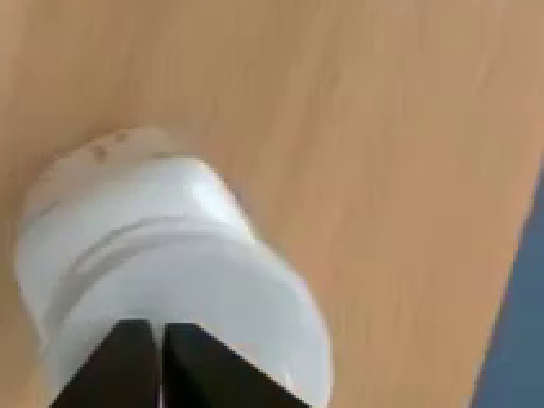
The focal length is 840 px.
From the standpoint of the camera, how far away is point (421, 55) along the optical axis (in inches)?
8.01

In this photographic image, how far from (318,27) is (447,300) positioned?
7.4 centimetres

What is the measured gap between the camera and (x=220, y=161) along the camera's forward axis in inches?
7.65

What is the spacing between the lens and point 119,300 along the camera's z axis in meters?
0.11

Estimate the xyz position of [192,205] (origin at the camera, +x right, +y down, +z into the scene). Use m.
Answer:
(-0.013, 0.000, 0.134)

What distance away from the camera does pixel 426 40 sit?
20.3cm

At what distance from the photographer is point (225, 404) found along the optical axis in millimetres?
80

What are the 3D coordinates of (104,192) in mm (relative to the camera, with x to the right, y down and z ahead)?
(-28, -2, 138)

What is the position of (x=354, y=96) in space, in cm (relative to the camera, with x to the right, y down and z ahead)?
(1.7, -2.4, 20.1)

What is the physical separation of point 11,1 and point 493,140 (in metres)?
0.12

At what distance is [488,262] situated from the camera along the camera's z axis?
0.712ft

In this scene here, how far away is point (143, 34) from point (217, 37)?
1.7cm

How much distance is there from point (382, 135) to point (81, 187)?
0.08 m

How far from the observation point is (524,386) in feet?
0.92

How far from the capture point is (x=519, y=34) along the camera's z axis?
0.21 metres

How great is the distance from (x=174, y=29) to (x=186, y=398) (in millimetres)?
117

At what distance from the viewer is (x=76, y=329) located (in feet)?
0.36
